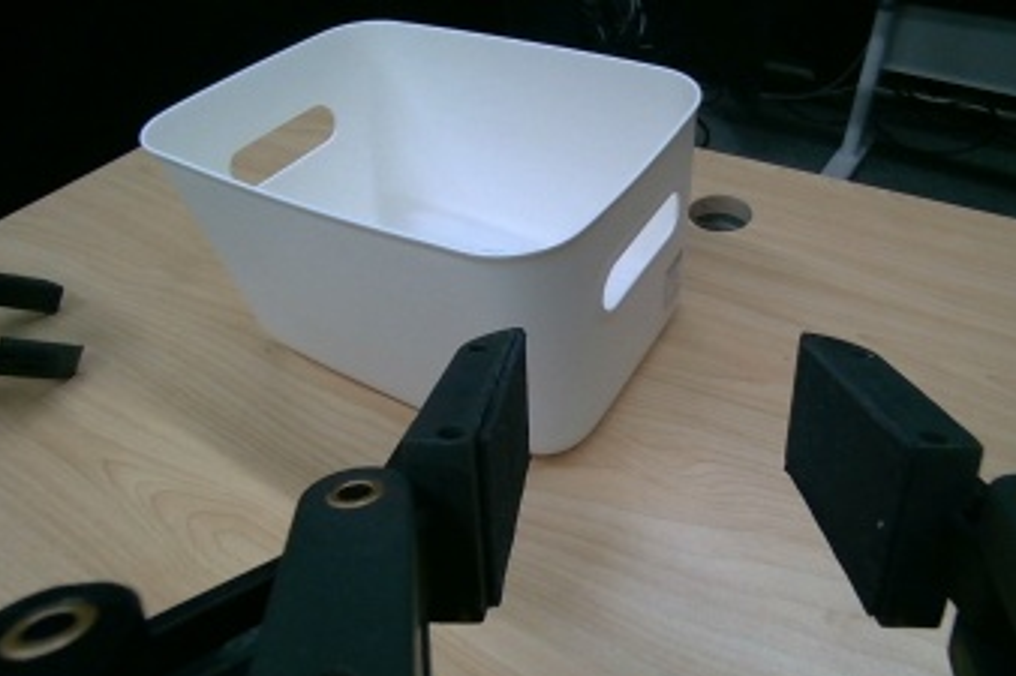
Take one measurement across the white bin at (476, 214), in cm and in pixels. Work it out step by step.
Physical span ≈ 26.0 cm
Opposite edges: (175, 184), (679, 273)
Span in pixels = √((679 − 175)² + (273 − 184)²) = 512 px
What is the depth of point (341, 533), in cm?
6.2
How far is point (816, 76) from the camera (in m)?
1.923
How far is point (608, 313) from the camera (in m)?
0.306
